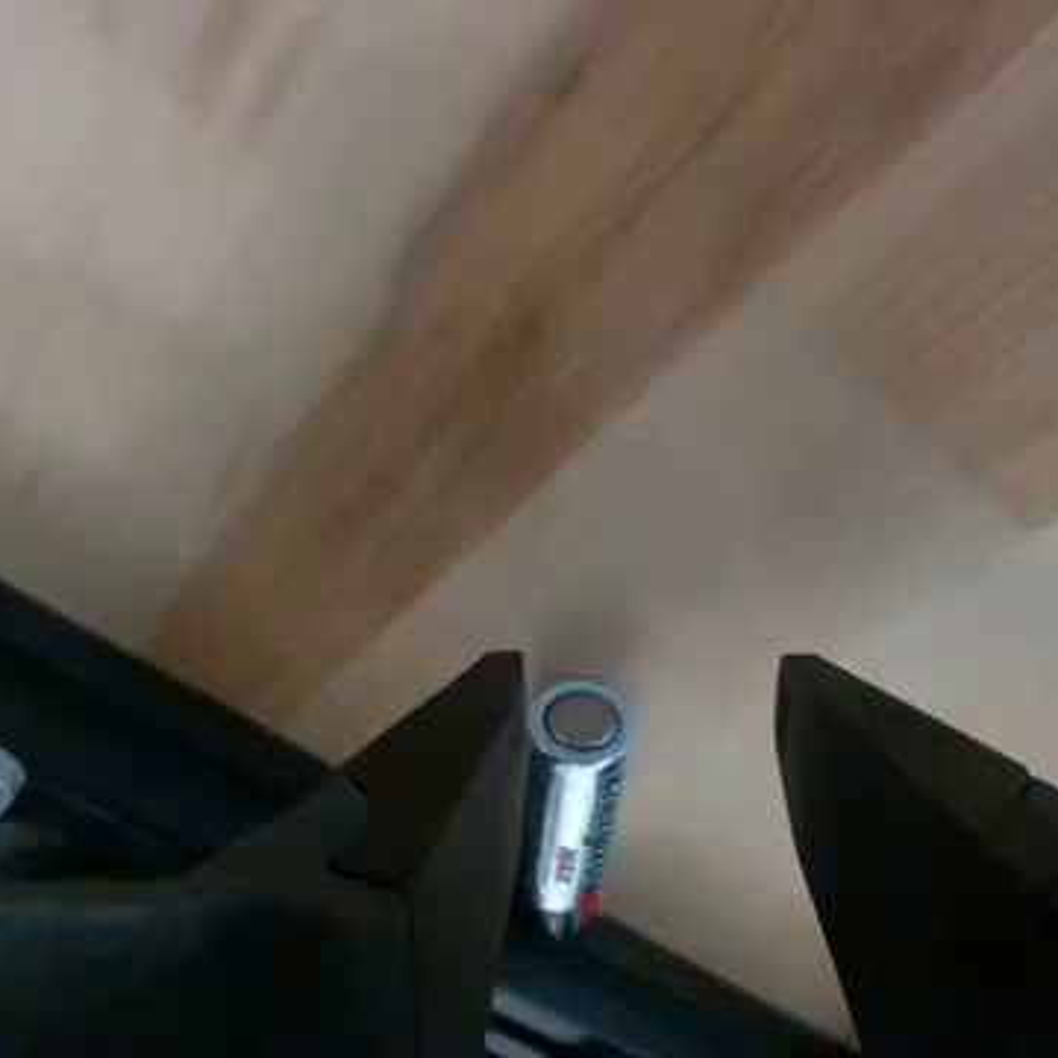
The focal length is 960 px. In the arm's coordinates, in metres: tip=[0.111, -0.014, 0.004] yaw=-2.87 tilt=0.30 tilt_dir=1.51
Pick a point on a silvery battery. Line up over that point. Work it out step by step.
Silvery battery: pixel (577, 715)
Where the gripper would land: (655, 612)
Gap right in the picture ≈ -0.010 m
Gap up in the picture ≈ -0.017 m
Picture right, in the arm's axes = (cos(yaw), sin(yaw)) = (cos(-2.87), sin(-2.87)) = (-0.963, -0.268)
Picture up, in the arm's axes = (-sin(yaw), cos(yaw)) = (0.268, -0.963)
Move = gap right * picture right + gap up * picture up = -0.010 * (-0.963, -0.268) + (-0.017) * (0.268, -0.963) = (0.005, 0.019) m
New position = tip + move = (0.111, -0.014) + (0.005, 0.019) = (0.116, 0.005) m
Distance to move = sqrt(0.005^2 + 0.019^2) = 0.01965 m
Already lined up (within 0.02 m)? 0.01965 < 0.02, so yes
